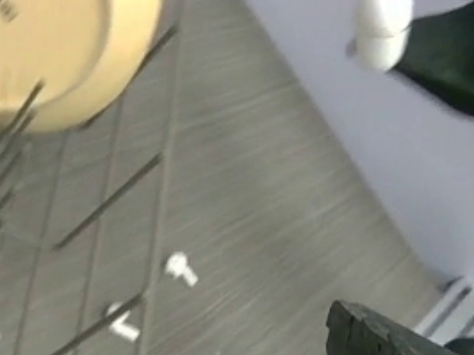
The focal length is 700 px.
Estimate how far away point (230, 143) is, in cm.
69.0
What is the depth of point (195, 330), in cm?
55.2
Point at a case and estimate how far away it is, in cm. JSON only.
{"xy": [385, 13], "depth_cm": 32.5}
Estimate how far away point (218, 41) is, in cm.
76.0
